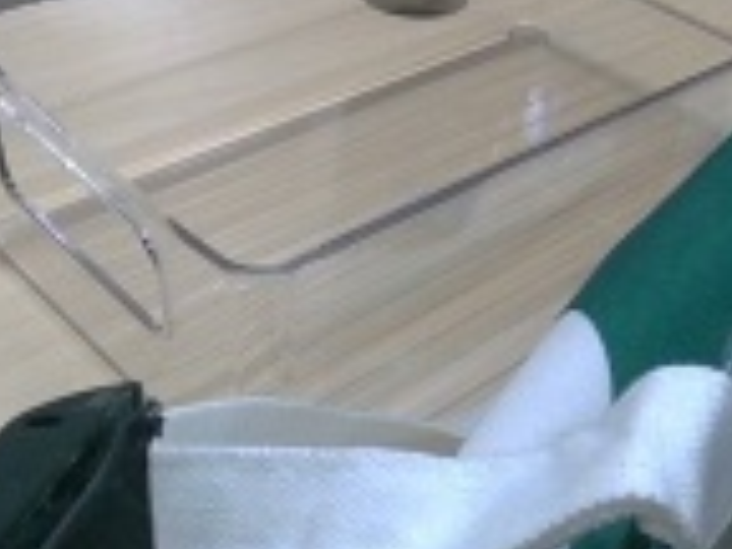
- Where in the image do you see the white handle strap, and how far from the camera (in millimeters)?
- (399, 510), 104mm
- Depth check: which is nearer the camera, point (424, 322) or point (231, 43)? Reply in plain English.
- Comparing point (424, 322) and point (231, 43), the smaller distance from the camera belongs to point (424, 322).
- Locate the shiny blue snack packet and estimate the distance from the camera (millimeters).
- There isn't a shiny blue snack packet in this view.
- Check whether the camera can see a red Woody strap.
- no
